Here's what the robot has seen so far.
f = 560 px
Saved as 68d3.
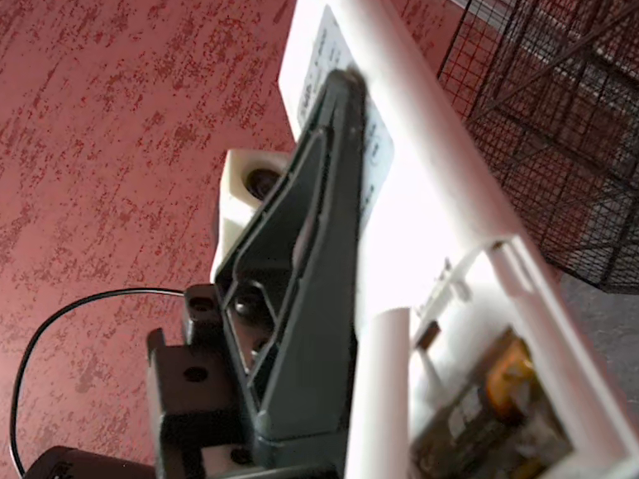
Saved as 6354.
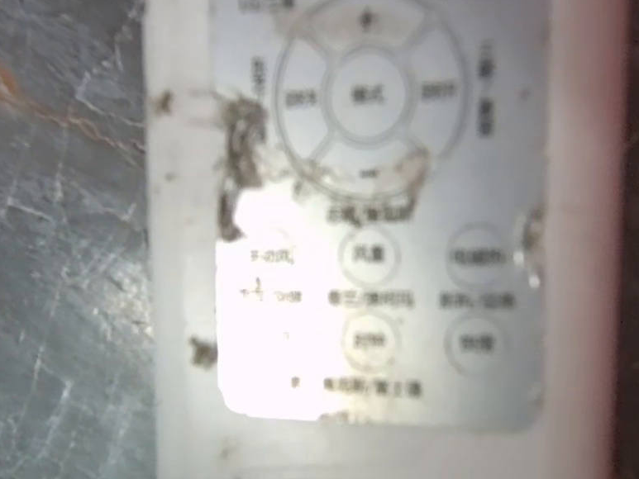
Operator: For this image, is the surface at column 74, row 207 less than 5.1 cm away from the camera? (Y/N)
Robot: N.
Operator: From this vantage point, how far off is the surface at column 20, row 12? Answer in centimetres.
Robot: 11.2 cm.
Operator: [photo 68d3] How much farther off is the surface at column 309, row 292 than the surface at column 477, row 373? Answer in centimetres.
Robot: 3.6 cm.
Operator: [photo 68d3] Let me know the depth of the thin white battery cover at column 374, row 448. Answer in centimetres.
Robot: 8.3 cm.
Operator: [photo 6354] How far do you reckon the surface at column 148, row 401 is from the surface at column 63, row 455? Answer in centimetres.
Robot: 2.2 cm.
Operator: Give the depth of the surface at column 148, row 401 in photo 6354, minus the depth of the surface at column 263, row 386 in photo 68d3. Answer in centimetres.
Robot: -2.9 cm.
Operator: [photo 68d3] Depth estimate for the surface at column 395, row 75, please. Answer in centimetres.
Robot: 12.4 cm.
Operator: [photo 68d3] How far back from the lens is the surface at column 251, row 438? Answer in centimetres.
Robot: 13.7 cm.
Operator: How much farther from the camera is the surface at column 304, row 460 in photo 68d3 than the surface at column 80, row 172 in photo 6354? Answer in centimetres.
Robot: 2.7 cm.
